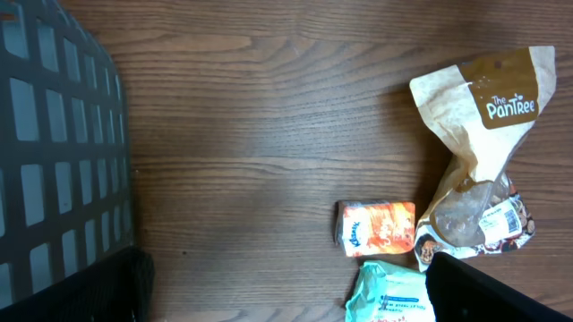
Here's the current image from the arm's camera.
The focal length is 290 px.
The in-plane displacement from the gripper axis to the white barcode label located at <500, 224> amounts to 22.4 centimetres right and 12.0 centimetres down.
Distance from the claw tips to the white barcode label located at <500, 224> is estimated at 30.8 centimetres.
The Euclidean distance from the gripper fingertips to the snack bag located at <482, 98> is 24.3 centimetres.
